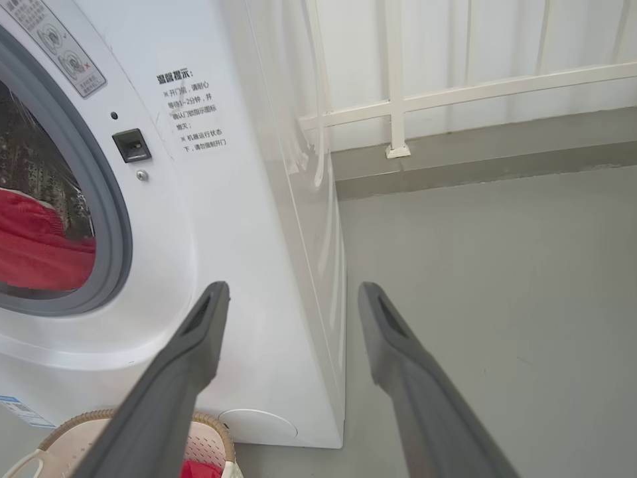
**Question:** I'm checking: point (574,425) further than 100 centimeters from the camera?
**Answer:** No.

**Question:** i need the depth for point (561,322)
Round it.
**Answer:** Approx. 59 centimeters.

**Question:** Camera distance of the white railing seen at (397,100)? Round it.
**Answer:** Approx. 106 centimeters.

**Question:** Tell me the distance between the camera and point (276,393). Round it.
**Answer:** Approx. 36 centimeters.

**Question:** What margin of depth does point (471,386) have over point (70,60)? Round it.
**Answer:** Approx. 32 centimeters.

**Question:** Determine whether point (48,50) is positioned farther from the camera than point (101,285).
**Answer:** No.

**Question:** What's the spatial distance between the white railing seen at (397,100) and point (561,322)? Round it.
**Answer:** Approx. 76 centimeters.

